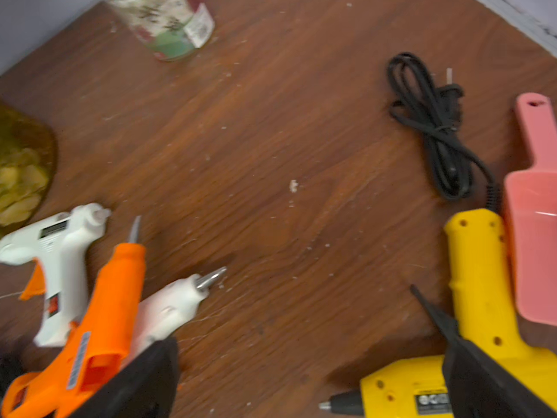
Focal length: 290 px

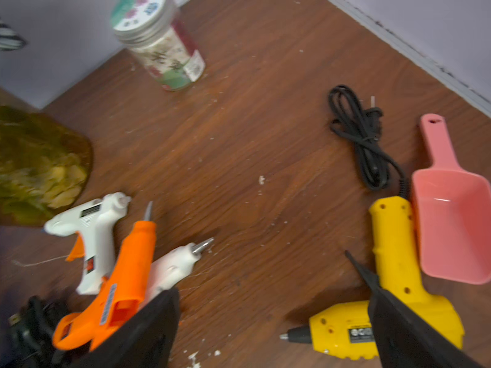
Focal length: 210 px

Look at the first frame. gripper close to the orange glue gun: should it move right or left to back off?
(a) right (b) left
a
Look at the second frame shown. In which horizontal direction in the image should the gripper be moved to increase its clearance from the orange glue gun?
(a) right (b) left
a
